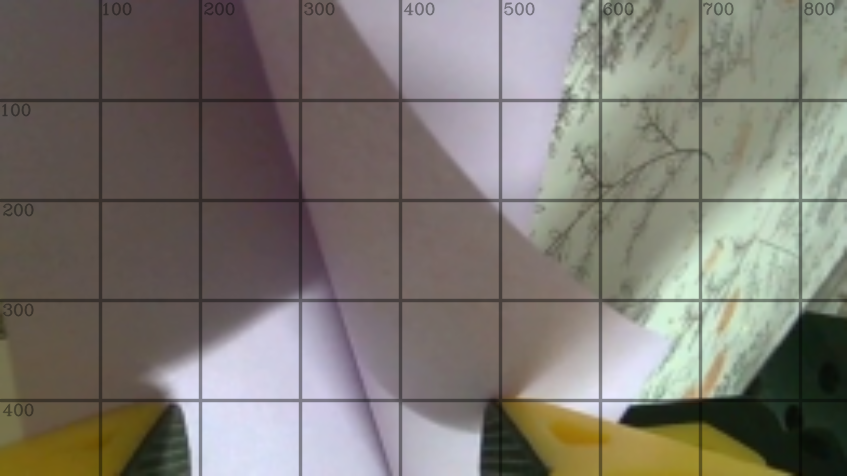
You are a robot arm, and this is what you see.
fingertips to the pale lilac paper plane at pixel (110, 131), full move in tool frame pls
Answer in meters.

0.023 to the left, 0.042 up, 0.000 back

